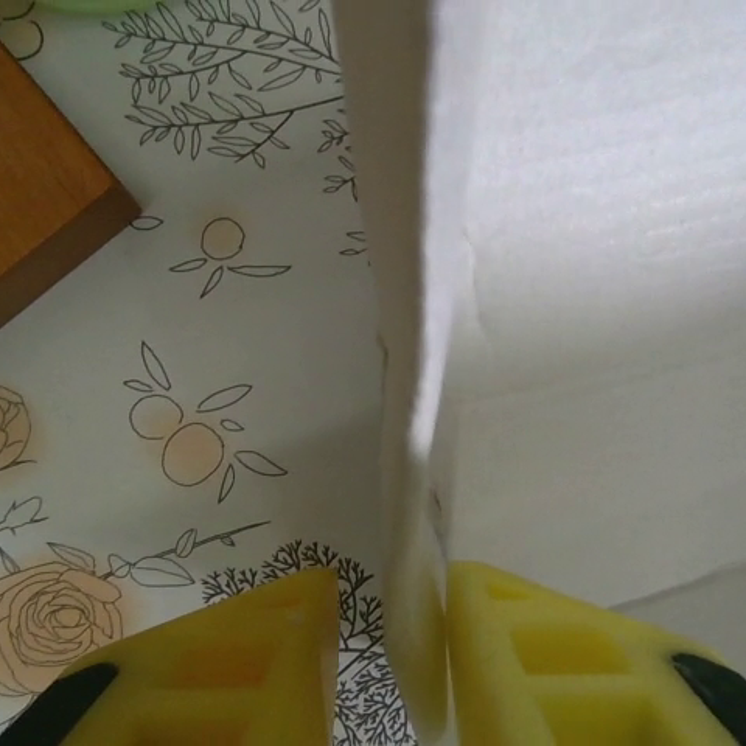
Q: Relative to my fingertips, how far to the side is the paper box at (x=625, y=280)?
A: Right 1.9 inches
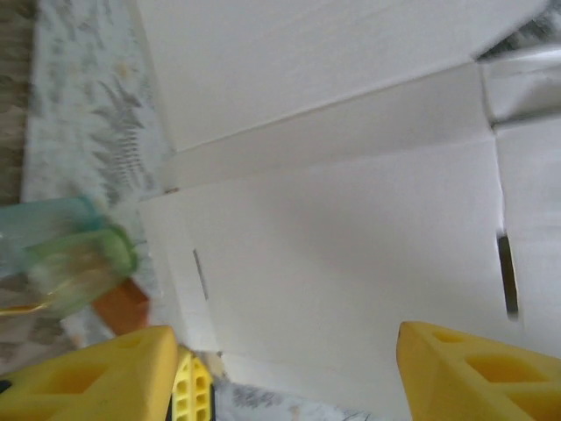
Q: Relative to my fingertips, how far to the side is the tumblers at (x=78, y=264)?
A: Left 8.2 inches
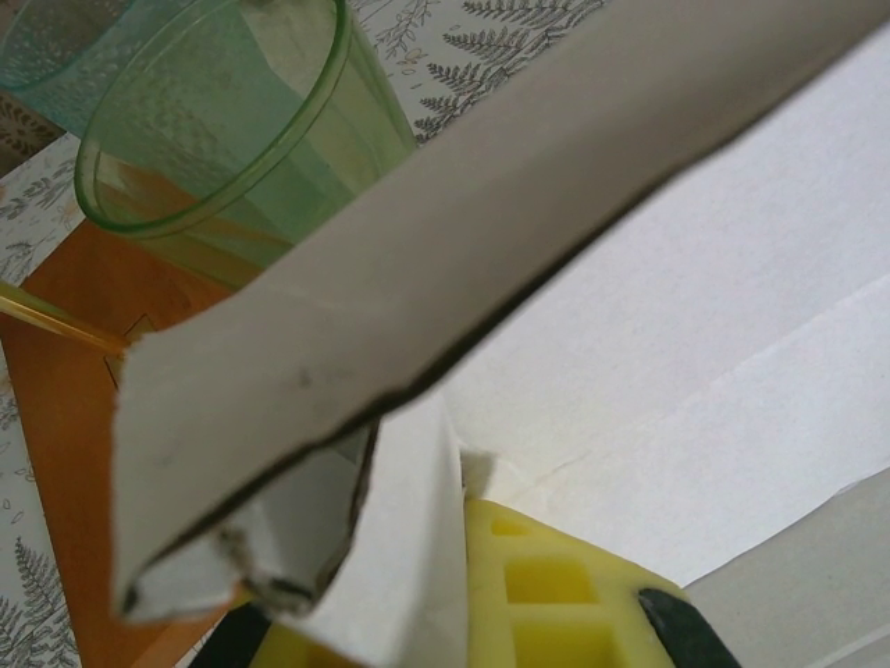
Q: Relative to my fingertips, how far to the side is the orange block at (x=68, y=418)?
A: Left 6.2 inches
